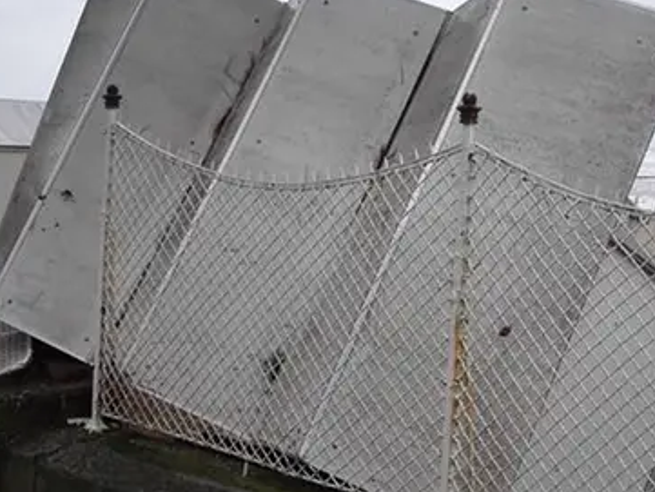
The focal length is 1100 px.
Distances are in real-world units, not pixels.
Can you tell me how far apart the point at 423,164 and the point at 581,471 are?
133 cm

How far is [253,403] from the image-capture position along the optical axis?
4.75 metres

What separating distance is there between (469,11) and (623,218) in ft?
6.00

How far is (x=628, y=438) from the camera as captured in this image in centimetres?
421

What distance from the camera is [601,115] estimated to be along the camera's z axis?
4777mm

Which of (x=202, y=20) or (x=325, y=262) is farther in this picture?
(x=202, y=20)

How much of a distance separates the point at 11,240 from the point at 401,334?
217 cm

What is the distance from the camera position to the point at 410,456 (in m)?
4.22

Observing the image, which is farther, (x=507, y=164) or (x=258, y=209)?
(x=258, y=209)

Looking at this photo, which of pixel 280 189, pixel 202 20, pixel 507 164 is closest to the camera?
pixel 507 164

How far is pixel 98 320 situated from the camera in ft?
16.7

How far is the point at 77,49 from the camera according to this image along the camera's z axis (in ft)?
18.7

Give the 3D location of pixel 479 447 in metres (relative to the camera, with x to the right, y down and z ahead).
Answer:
(0.58, 0.77, 4.17)

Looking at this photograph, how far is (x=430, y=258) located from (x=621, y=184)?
1.03 meters

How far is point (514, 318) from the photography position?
434 cm

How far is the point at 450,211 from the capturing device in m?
4.22

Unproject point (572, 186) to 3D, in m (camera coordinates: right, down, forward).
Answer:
(1.06, -0.26, 4.73)

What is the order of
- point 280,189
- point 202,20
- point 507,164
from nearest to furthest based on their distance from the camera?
1. point 507,164
2. point 280,189
3. point 202,20

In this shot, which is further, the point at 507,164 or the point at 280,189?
the point at 280,189

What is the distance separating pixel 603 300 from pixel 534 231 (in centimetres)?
40

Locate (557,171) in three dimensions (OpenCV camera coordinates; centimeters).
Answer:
(100, -32, 473)

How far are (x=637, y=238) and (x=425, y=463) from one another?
1.19m

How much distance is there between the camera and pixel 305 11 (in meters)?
5.32
